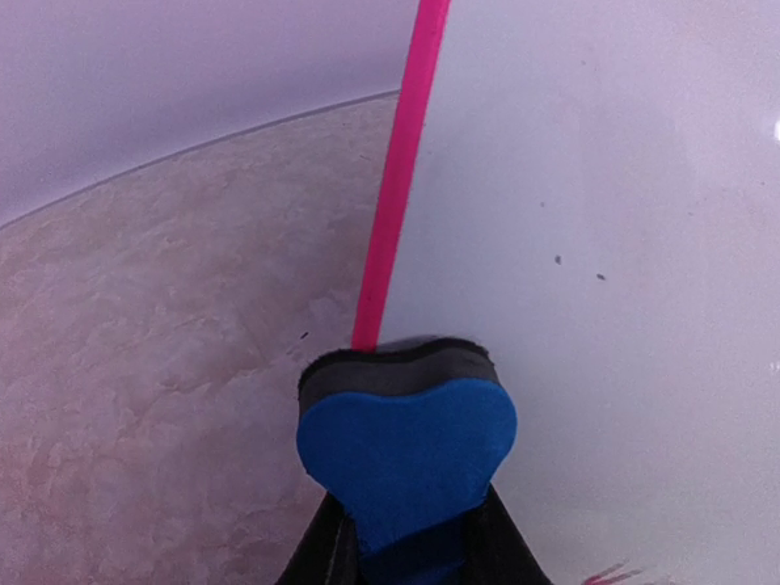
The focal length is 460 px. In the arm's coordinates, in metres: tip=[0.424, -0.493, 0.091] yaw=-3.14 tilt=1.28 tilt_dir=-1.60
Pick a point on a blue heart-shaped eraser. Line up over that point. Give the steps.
Blue heart-shaped eraser: pixel (408, 459)
Where the gripper would land: (409, 500)
Offset right in the image: about -0.002 m
Offset up in the image: about 0.000 m
Image right, in the arm's axes = (cos(yaw), sin(yaw)) = (cos(-3.14), sin(-3.14)) = (-1.000, -0.002)
Image up, in the arm's axes = (-sin(yaw), cos(yaw)) = (0.002, -1.000)
Move = offset right * image right + offset up * image up = -0.002 * (-1.000, -0.002) + 0.000 * (0.002, -1.000) = (0.002, 0.000) m
Target = tip + move = (0.424, -0.493) + (0.002, 0.000) = (0.426, -0.493) m
Length of the move = sqrt(0.002^2 + 0.000^2) = 0.002 m
Already lined up (within 0.02 m)? 0.002 < 0.02, so yes
